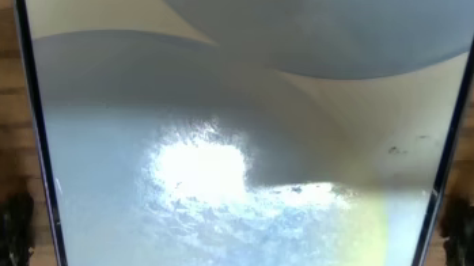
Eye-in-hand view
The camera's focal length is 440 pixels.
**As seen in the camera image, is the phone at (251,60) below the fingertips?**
no

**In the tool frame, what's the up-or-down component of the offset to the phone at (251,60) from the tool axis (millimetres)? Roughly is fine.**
up 41 mm

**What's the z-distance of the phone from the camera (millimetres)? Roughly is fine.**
approximately 74 mm

